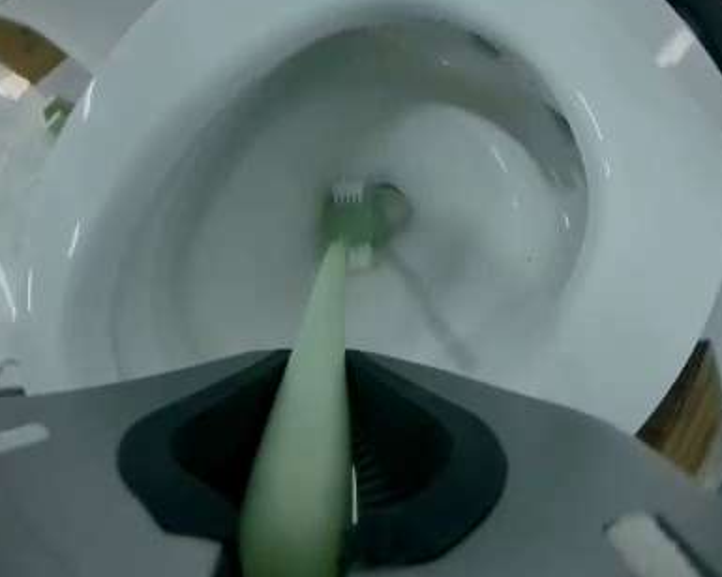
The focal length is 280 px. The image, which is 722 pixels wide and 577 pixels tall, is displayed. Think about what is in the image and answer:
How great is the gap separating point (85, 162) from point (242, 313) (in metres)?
0.19

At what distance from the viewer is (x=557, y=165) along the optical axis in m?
0.23

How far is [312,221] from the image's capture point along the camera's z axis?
31.6cm

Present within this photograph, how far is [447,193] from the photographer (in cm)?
32.4

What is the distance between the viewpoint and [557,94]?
0.436 ft

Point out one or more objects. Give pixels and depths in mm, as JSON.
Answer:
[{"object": "toilet brush", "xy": [304, 392], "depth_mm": 101}]

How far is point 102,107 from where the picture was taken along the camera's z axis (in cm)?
8.0

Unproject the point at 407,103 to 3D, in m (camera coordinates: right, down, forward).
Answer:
(0.059, -0.201, 0.270)

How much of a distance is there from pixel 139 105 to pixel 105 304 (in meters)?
0.10

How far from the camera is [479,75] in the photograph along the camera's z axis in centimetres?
21.4

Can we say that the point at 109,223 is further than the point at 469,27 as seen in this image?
No

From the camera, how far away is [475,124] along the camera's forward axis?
0.872 feet

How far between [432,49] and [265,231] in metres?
0.25

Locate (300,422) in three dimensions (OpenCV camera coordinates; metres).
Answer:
(-0.019, 0.045, 0.093)

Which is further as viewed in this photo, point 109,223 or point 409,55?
point 409,55

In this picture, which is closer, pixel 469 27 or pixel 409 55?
pixel 469 27

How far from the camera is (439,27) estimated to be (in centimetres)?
13.2

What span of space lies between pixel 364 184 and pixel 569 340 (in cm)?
29.0
